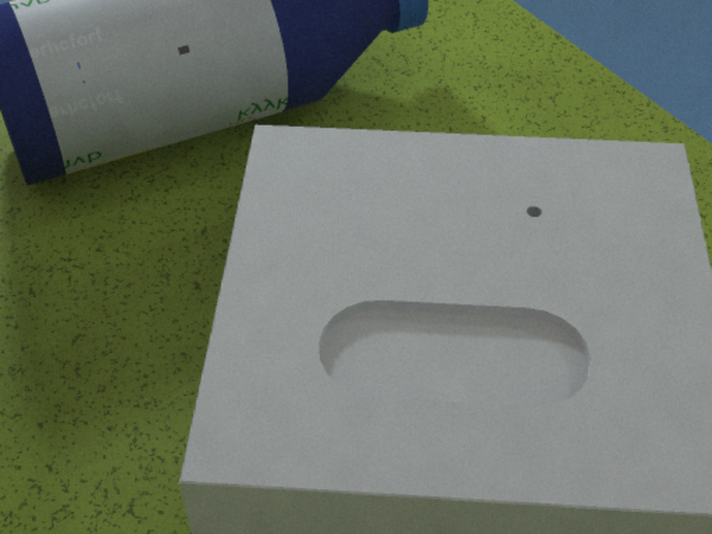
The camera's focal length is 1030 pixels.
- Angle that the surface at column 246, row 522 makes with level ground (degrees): 90°
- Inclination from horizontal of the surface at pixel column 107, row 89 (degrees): 64°
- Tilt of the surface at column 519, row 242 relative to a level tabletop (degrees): 0°
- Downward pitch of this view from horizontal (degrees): 48°
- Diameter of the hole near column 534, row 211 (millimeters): 5 millimetres
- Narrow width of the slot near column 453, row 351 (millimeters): 36 millimetres
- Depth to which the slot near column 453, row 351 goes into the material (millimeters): 4 millimetres
